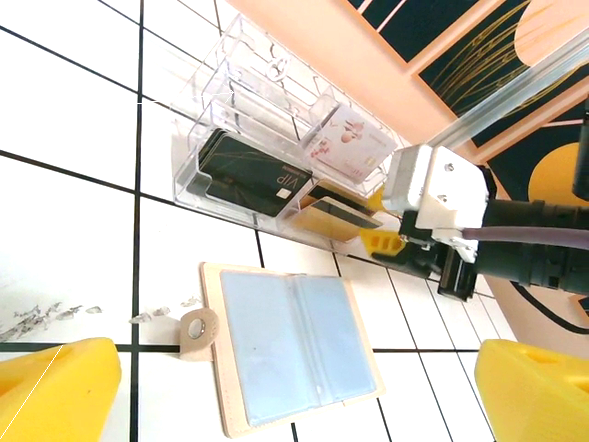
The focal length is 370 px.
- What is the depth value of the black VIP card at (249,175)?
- 27.0 centimetres
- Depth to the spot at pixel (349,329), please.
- 30.5 centimetres
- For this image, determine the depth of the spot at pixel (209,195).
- 27.0 centimetres
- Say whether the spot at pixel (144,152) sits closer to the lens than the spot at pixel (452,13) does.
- yes
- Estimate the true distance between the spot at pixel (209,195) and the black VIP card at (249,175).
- 3.3 centimetres
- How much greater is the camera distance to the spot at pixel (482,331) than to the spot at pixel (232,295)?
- 31.0 centimetres
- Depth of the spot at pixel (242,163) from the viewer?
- 26.0 centimetres
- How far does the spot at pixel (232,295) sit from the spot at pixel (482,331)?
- 46.7 centimetres
